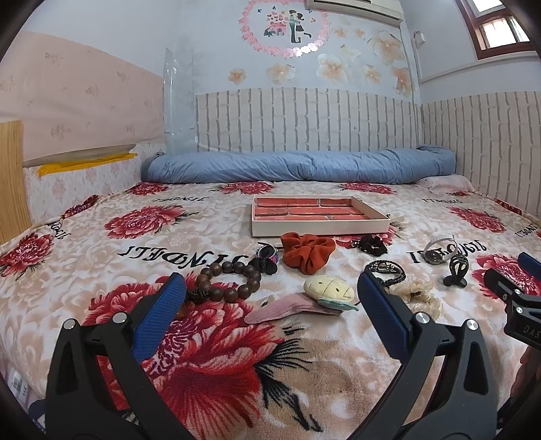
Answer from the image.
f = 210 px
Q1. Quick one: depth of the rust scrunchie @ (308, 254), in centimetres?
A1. Roughly 32 centimetres.

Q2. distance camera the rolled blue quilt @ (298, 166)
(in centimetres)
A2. Roughly 107 centimetres.

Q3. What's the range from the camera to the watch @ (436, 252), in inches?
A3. Roughly 13 inches.

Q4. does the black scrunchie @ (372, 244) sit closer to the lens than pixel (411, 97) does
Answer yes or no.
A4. Yes.

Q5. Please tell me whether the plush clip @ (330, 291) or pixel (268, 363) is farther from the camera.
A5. The plush clip @ (330, 291).

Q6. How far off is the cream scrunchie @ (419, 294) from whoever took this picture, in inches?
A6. Roughly 8 inches.

